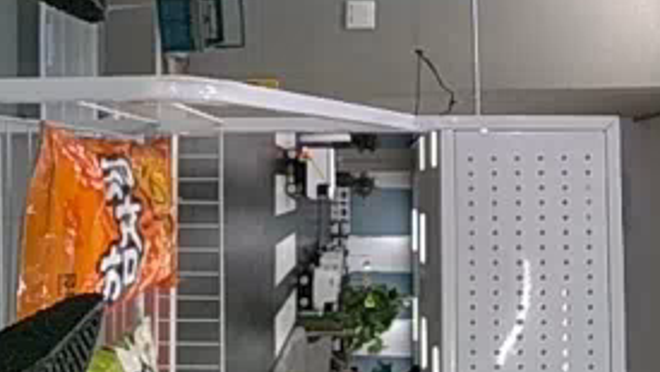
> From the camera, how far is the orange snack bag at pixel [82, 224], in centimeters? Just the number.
38.1
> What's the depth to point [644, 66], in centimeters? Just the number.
212.1
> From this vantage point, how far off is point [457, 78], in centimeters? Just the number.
220.0
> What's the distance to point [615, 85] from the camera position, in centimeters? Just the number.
213.2
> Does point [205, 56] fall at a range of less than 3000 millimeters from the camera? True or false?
true
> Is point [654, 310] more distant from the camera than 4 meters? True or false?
false
